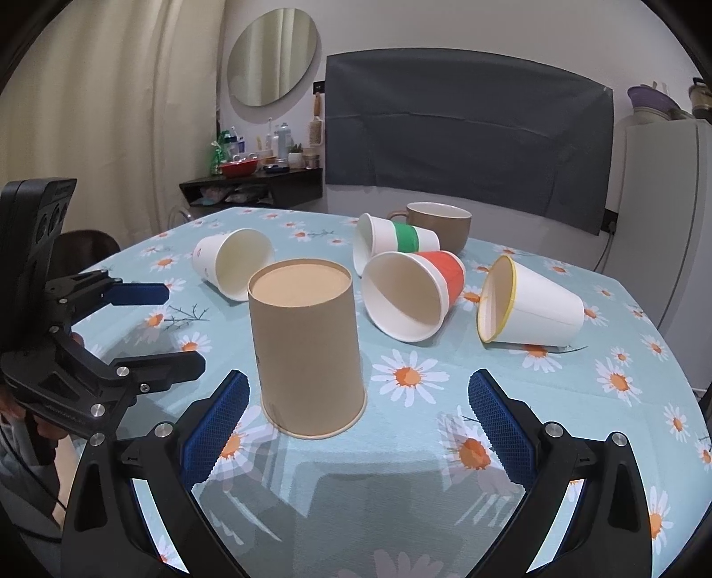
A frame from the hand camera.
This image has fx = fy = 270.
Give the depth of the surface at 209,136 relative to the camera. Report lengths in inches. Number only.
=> 43.4
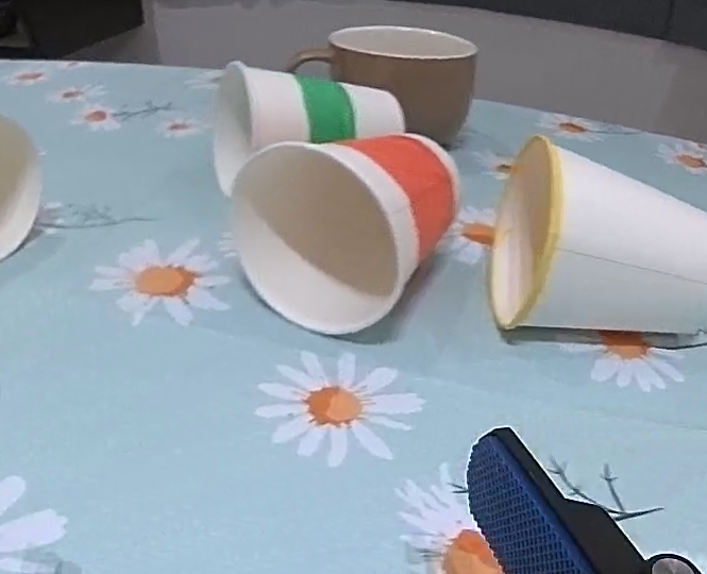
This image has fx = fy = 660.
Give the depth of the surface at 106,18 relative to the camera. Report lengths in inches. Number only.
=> 39.6
